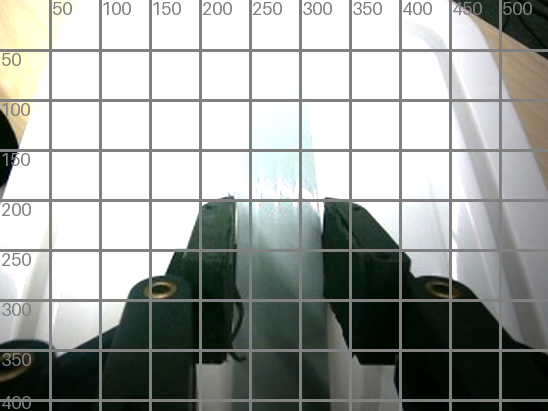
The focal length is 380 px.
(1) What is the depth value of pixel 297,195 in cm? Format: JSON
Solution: {"result_cm": 12.3}
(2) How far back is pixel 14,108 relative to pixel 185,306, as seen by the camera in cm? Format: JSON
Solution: {"result_cm": 22.3}
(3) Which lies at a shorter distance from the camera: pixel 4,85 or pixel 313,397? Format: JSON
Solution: {"result": "pixel 313,397"}
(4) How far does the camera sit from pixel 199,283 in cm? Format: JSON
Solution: {"result_cm": 7.5}
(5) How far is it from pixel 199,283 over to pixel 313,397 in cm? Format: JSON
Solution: {"result_cm": 4.0}
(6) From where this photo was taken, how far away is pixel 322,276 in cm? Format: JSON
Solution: {"result_cm": 10.3}
